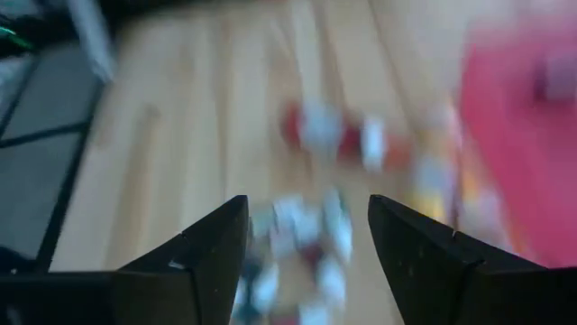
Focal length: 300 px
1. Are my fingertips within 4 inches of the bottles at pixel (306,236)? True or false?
False.
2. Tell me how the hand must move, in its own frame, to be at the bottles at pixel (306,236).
Right: 0.2 inches, down: 3.3 inches, forward: 4.2 inches.
